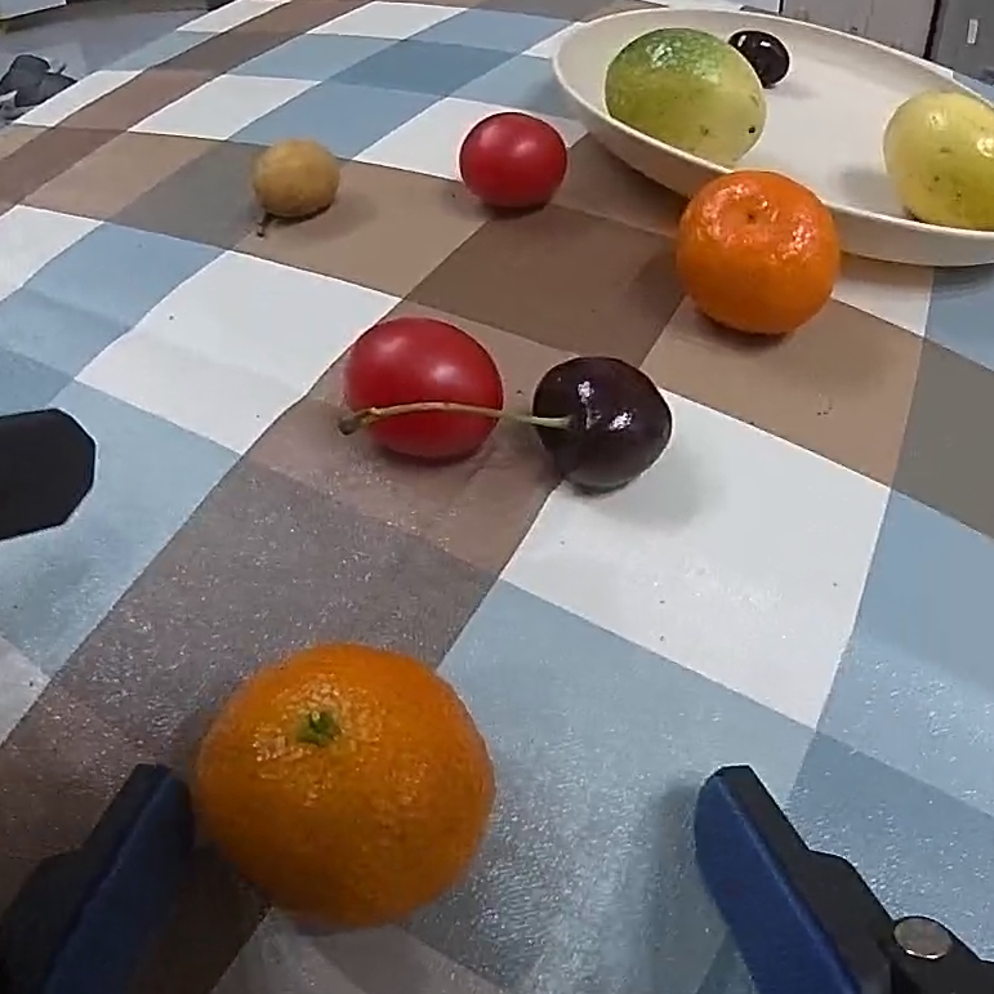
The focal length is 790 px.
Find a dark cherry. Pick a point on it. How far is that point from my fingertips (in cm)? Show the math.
Where the fingertips would meet: pixel (447, 797), depth ≈ 12.9 cm
Dark cherry: pixel (622, 422), depth ≈ 14.4 cm
Ahead = object depth - fingertip depth = 14.4 - 12.9 = 1.5 cm
Right of the fingertips ≈ 3.3 cm
Down from the fingertips ≈ -6.6 cm
Distance = sqrt(ahead^2 + right^2 + down^2) = sqrt(1.5^2 + 3.3^2 + (-6.6)^2) = 7.5 cm
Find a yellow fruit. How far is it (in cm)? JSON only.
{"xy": [292, 177], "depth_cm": 21.2}
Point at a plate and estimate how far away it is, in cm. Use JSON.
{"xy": [829, 112], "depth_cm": 25.8}
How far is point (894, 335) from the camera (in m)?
0.183
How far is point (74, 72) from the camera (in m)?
1.719
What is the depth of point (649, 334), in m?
0.186
